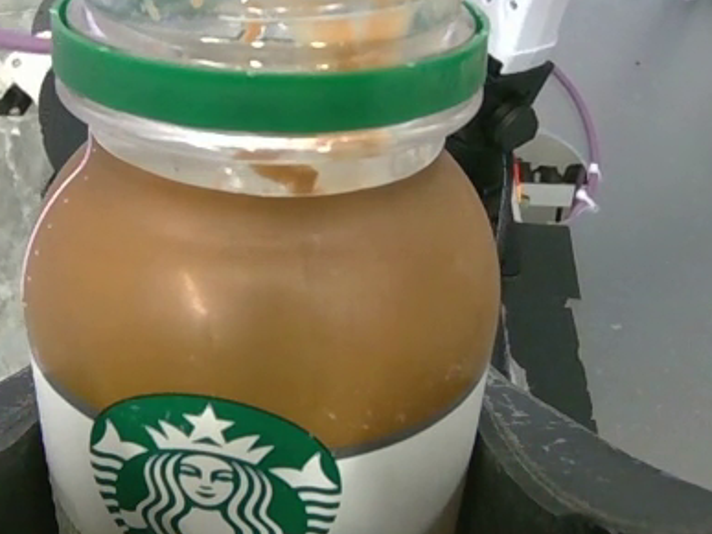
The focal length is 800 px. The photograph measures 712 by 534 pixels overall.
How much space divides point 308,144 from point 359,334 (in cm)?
1.8

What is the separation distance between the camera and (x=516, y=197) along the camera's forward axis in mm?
638

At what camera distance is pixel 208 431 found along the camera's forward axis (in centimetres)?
7.1

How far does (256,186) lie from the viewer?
6.5 centimetres

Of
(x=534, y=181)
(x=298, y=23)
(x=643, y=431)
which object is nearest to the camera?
(x=298, y=23)

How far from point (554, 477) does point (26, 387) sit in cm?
6.6

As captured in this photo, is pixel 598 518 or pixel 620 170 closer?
pixel 598 518

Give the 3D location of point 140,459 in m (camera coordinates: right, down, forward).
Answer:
(-0.020, 0.018, 0.074)

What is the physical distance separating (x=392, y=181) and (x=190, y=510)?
3.7cm

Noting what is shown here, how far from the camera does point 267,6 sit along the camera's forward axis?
60 millimetres

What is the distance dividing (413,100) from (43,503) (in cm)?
6.6

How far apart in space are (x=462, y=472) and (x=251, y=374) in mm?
36

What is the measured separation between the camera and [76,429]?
0.077 metres

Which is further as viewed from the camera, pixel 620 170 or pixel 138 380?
pixel 620 170

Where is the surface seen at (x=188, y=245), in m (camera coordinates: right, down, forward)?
(-0.014, -0.002, 0.068)

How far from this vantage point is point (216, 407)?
0.069 m

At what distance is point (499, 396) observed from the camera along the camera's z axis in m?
0.106

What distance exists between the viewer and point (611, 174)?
2.198 ft

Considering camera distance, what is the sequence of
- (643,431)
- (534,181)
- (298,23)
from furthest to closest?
(534,181), (643,431), (298,23)

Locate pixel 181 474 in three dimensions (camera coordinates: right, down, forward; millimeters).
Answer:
(-16, 19, 74)

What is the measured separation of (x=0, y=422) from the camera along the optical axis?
0.292 ft

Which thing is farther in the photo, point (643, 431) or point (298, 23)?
point (643, 431)
